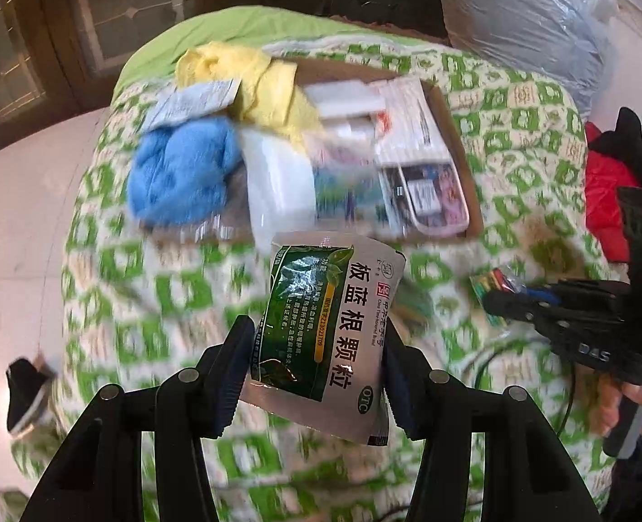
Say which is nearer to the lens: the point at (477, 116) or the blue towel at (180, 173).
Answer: The blue towel at (180, 173)
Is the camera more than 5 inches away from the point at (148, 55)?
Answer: Yes
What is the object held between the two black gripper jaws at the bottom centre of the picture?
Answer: It is a sealed packet with a dark green panel and Chinese characters printed on it.
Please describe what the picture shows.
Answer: A black gripper holds a printed packet above a patterned cover, on which a cardboard box of packaged goods and bundled cloths rests, while a second black gripper is visible at the right.
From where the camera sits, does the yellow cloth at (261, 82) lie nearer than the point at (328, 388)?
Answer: No
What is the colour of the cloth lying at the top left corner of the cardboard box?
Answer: The cloth is yellow.
